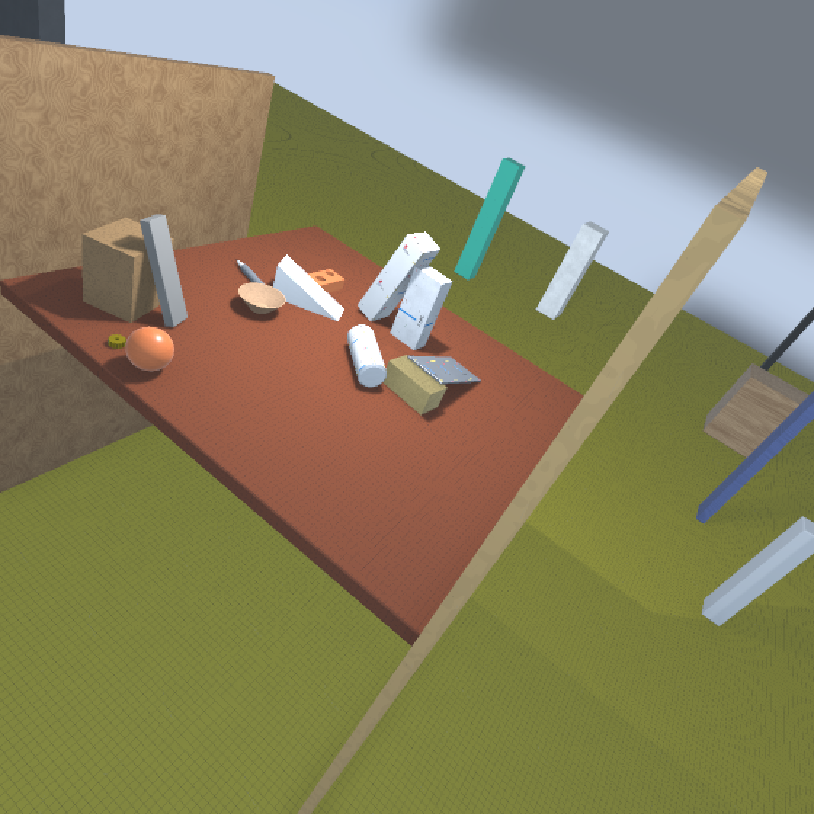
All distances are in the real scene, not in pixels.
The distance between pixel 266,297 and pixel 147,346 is 33.6 cm.
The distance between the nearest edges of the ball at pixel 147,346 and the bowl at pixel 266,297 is 20.6 cm.
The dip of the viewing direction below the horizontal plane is 35 degrees.
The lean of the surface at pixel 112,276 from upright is 0 degrees.
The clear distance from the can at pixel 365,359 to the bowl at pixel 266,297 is 13.5 cm.
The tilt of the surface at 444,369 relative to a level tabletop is 16 degrees.
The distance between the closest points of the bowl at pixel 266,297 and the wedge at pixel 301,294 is 2.1 cm.
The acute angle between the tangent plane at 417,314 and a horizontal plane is 90 degrees.
